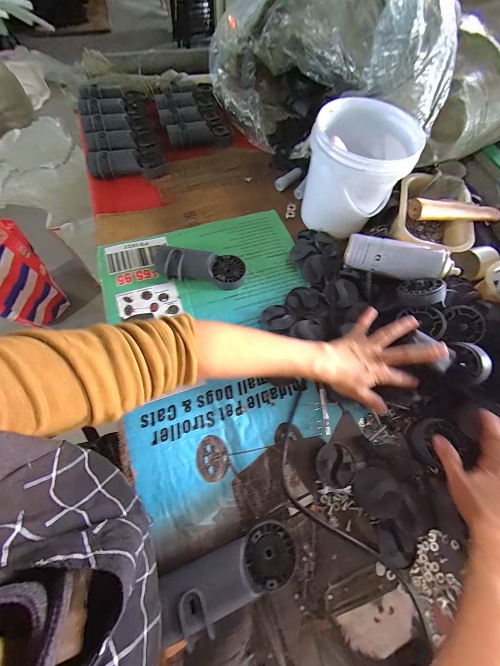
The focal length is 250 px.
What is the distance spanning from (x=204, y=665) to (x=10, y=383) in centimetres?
36.1

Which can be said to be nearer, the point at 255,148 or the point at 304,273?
the point at 304,273

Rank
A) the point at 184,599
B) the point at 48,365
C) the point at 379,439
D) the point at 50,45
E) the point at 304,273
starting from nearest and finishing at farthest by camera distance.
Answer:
the point at 48,365, the point at 184,599, the point at 379,439, the point at 304,273, the point at 50,45

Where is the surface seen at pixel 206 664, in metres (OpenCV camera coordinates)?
(-0.048, 0.360, 0.271)

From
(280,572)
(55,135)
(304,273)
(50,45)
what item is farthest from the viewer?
(50,45)

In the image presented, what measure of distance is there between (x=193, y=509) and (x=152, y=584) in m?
0.093

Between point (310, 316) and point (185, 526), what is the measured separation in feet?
1.152

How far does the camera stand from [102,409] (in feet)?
0.676

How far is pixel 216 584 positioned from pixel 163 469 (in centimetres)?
13.7

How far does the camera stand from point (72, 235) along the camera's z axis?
102.0 cm

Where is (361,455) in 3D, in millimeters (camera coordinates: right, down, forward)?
(163, 178, 364)

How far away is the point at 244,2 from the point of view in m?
0.660

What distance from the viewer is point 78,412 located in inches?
7.58

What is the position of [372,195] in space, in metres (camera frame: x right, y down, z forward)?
(0.218, -0.244, 0.444)

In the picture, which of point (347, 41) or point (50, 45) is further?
point (50, 45)

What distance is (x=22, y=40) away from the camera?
145.0 centimetres

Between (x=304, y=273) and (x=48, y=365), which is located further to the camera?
(x=304, y=273)

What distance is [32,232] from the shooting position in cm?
104.6

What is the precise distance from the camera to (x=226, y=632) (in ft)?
0.932

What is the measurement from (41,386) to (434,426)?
0.454 meters

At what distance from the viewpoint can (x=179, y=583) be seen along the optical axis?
27.1cm

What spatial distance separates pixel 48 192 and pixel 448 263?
117.4cm

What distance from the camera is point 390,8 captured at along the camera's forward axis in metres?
0.398
